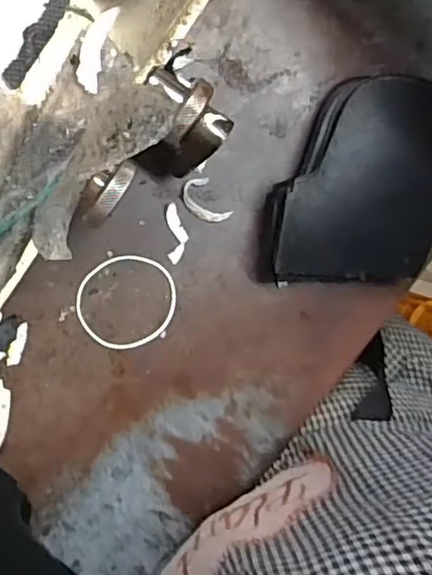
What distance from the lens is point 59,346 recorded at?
338mm

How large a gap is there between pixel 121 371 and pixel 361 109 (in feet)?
0.645

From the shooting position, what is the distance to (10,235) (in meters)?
0.214

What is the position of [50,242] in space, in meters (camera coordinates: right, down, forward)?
(-0.062, -0.017, 0.225)

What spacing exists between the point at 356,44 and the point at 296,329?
17.0cm

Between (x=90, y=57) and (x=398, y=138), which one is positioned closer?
(x=90, y=57)

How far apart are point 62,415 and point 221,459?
94 millimetres

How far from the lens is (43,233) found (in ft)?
0.709

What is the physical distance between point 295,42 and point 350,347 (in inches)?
7.14

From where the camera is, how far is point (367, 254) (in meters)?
0.353

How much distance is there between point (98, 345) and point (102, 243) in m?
0.056

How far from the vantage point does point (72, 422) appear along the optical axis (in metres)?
0.347

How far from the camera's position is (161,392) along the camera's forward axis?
35.7 cm

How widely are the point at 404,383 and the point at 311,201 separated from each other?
0.484 feet

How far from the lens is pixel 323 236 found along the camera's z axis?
344 mm

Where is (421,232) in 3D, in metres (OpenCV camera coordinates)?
(0.114, -0.033, 0.359)

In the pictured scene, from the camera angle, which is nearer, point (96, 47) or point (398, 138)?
point (96, 47)

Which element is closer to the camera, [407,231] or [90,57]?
[90,57]

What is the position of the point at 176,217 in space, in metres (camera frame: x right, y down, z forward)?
(-0.023, -0.040, 0.342)

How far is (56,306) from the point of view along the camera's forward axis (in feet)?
1.095

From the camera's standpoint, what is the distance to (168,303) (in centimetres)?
34.9
